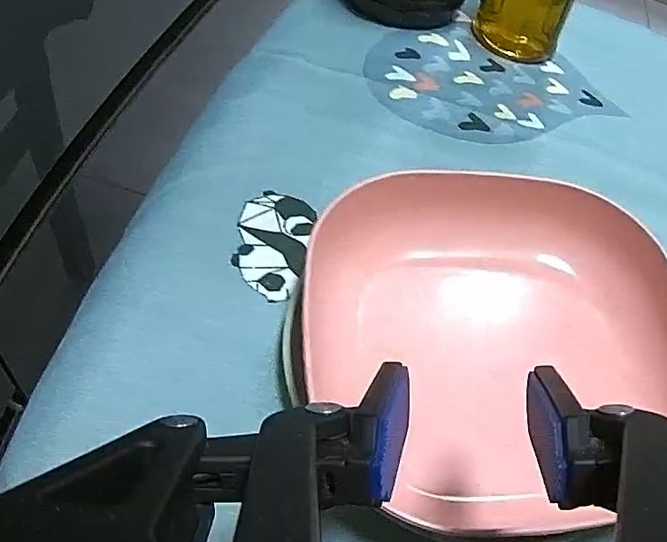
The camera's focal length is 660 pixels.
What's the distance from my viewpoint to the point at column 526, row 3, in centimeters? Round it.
34 cm
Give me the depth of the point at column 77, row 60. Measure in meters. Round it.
0.38 m
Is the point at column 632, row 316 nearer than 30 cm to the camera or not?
yep
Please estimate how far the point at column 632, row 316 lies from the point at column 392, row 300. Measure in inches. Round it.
4 in
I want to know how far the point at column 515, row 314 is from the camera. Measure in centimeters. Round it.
24 cm
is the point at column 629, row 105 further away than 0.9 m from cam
nope
